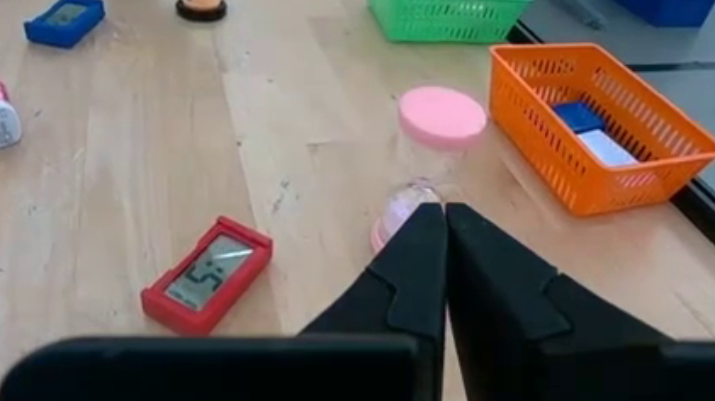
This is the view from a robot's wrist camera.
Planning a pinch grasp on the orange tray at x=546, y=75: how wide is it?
163 mm
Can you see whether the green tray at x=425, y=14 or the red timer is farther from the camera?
the green tray
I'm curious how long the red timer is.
63 mm
